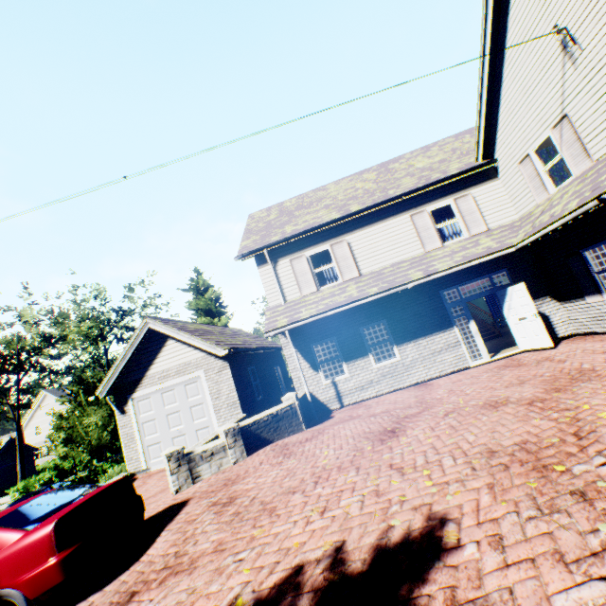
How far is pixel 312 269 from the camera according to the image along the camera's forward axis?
1223cm

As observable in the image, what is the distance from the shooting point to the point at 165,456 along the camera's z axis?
22.7 ft

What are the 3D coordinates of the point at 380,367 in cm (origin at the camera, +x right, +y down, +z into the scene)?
(289, 243, 1136)

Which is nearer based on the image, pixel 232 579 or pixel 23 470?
pixel 232 579

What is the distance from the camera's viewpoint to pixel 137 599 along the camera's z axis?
3.44 metres

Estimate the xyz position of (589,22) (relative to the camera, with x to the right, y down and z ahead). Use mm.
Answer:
(6469, -6341, 6844)

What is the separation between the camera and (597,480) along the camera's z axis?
9.24ft

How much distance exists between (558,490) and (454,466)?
1.19 meters

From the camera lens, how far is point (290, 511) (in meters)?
4.20

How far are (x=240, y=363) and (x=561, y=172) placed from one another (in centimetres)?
1475

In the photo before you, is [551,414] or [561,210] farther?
[561,210]

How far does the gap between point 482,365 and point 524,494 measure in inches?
348

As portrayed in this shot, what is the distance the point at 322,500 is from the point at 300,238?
976cm

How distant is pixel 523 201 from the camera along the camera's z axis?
424 inches

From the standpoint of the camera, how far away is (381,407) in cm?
917

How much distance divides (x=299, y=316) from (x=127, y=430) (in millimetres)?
8693

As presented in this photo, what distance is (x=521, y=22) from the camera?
27.8 feet

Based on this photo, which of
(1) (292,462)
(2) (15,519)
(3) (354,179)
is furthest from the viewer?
(3) (354,179)

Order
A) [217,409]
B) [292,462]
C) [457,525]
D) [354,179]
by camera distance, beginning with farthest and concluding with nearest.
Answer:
[354,179]
[217,409]
[292,462]
[457,525]

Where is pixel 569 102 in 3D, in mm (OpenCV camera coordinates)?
(6969, -5236, 7922)

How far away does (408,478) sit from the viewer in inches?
158

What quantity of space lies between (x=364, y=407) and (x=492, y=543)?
7.63 m

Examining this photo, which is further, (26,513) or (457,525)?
(26,513)
